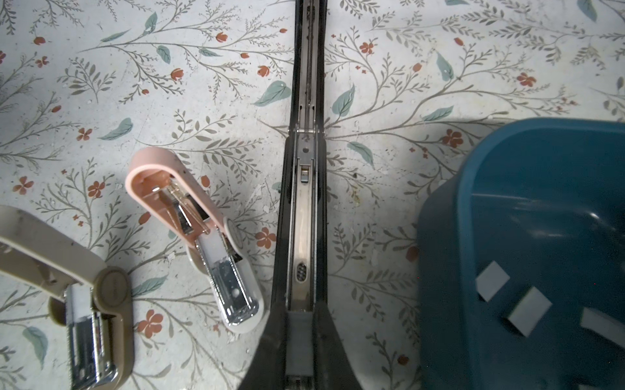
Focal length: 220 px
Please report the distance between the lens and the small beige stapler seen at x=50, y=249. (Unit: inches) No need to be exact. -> 4 inches
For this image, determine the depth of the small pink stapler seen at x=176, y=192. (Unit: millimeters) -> 116 millimeters
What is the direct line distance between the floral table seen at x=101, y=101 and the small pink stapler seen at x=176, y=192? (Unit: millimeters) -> 150 millimeters
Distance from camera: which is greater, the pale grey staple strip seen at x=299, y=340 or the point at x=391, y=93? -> the point at x=391, y=93
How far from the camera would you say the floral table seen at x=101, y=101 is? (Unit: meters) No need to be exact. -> 0.19 meters
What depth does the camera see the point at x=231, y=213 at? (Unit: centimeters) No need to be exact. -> 16 centimeters
